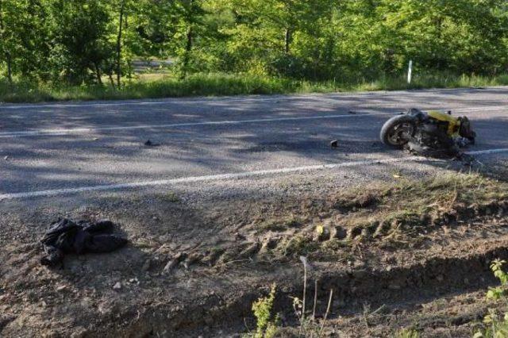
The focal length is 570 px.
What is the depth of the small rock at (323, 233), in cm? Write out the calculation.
Edge pixels: (321, 224), (321, 241)
True span ≈ 14.6 cm
Span in pixels = 241 − 224 = 17 px
Depth = focal length × true span ÷ span in pixels = 570 × 14.6 ÷ 17 = 489.5 cm
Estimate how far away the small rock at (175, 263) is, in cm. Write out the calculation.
Edge pixels: (162, 273), (184, 253)
True span ≈ 23.1 cm
Span in pixels = √((184 − 162)² + (273 − 253)²) = 30 px
Depth = focal length × true span ÷ span in pixels = 570 × 23.1 ÷ 30 = 438.9 cm
